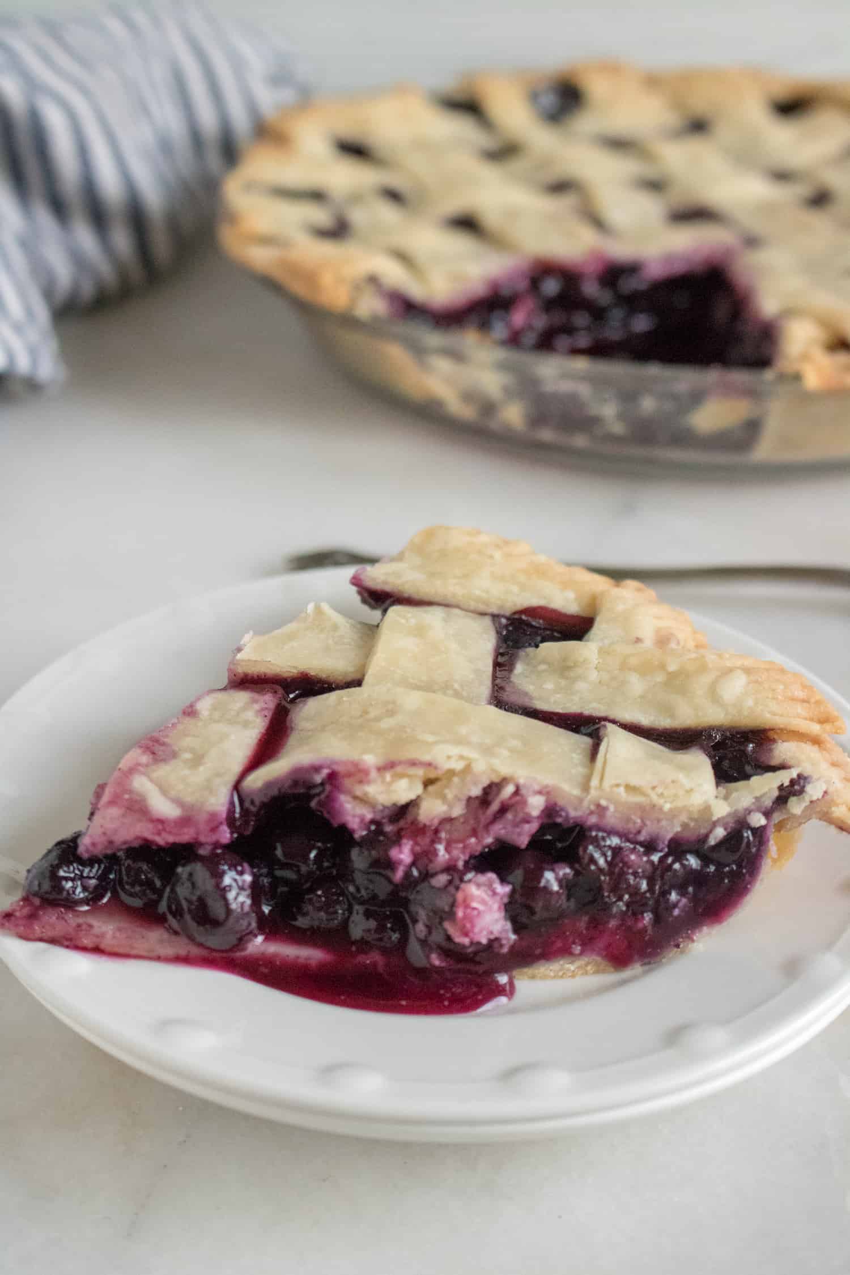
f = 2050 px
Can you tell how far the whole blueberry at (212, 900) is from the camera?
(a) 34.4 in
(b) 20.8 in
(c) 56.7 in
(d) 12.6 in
(d)
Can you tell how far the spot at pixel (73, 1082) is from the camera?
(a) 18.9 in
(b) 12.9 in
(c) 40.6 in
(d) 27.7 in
(b)
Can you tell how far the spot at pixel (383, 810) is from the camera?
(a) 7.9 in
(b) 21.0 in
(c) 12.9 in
(c)
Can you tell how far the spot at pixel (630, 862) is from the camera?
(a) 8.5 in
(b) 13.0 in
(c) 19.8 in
(b)
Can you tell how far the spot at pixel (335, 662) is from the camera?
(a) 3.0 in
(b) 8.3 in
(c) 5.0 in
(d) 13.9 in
(d)
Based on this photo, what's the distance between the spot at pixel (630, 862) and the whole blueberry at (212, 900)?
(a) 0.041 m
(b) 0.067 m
(b)
